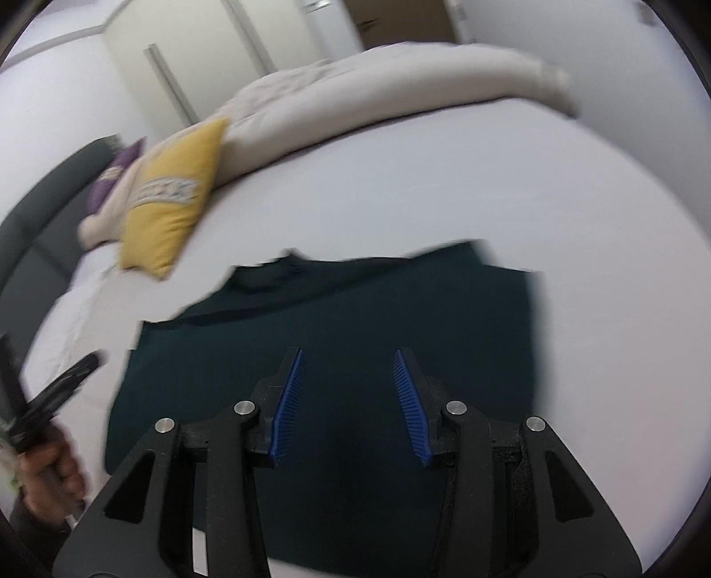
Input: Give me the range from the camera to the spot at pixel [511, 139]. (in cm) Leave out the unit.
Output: 31.8
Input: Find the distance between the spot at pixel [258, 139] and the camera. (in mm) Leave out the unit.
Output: 549
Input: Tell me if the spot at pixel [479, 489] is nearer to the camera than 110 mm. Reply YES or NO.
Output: YES
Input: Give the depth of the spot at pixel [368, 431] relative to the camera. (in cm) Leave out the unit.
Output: 16.5
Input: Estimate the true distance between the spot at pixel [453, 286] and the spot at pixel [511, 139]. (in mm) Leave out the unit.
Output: 292
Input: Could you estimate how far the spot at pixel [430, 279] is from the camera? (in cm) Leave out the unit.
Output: 22.2
